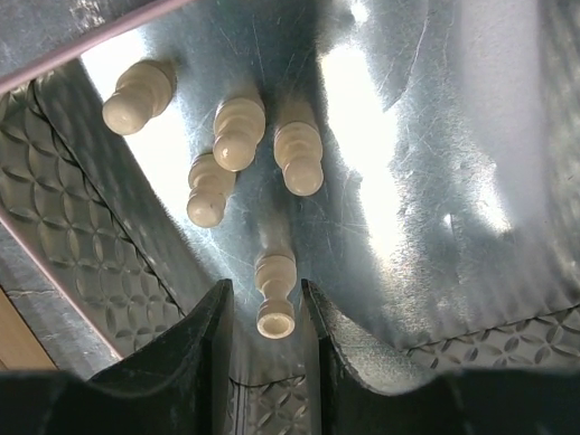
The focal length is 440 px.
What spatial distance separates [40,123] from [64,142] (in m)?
0.011

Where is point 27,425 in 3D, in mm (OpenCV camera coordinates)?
(-19, 15, 31)

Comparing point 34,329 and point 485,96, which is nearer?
point 485,96

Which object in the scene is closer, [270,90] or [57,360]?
[270,90]

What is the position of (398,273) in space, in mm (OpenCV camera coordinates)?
(44, 23, 181)

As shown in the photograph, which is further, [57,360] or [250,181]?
[57,360]

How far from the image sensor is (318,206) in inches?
6.40

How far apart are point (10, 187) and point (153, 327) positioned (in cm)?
7.4

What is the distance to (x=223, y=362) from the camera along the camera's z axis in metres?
0.112

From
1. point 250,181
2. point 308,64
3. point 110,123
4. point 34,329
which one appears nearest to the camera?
point 110,123

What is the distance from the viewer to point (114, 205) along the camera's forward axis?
6.28 inches

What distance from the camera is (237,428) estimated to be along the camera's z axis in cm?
19.2

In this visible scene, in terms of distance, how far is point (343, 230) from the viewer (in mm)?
169

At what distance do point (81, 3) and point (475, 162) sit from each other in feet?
0.444

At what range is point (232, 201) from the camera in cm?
16.1

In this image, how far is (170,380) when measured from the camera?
2.66 inches

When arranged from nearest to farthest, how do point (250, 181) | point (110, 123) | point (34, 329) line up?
point (110, 123) < point (250, 181) < point (34, 329)

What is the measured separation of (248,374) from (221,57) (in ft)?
0.489

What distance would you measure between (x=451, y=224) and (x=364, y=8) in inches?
3.33

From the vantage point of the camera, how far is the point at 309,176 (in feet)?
0.418

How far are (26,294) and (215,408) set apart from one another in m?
0.135

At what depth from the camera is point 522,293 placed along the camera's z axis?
18.8 centimetres

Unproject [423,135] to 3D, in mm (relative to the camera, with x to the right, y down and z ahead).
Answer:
(44, -27, 149)
